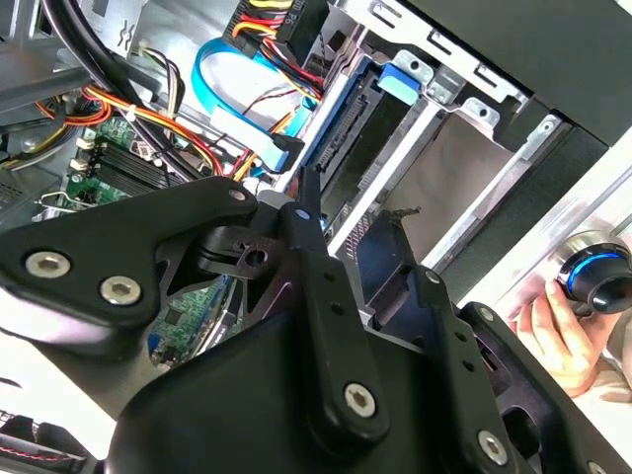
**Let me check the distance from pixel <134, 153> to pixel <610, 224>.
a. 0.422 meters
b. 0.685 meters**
a. 0.422 meters

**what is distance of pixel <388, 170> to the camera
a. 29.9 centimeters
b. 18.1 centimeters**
b. 18.1 centimeters

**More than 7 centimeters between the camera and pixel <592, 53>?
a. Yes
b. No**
a. Yes

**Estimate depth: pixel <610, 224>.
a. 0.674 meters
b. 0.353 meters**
b. 0.353 meters

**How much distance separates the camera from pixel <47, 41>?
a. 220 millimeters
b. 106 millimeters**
a. 220 millimeters

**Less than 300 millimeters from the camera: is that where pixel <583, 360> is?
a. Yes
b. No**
b. No

